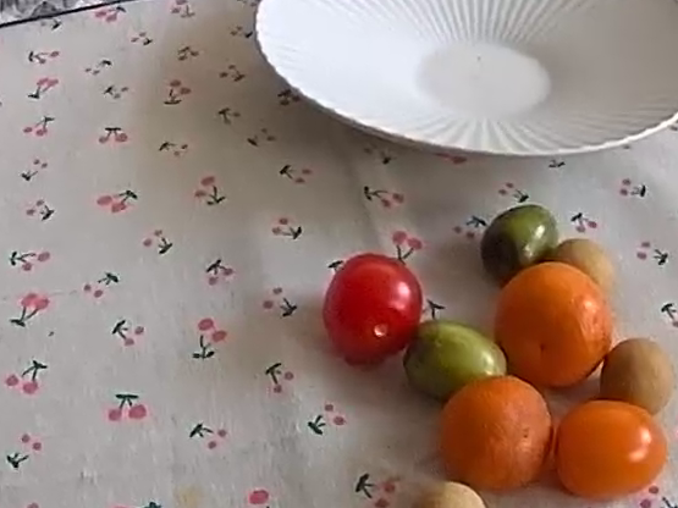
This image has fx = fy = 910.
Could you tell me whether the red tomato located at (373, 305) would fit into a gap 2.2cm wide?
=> no
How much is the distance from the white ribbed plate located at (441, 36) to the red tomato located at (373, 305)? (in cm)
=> around 20.9cm
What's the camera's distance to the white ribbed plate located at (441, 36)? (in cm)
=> around 45.5cm
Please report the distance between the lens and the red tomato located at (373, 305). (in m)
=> around 0.314m
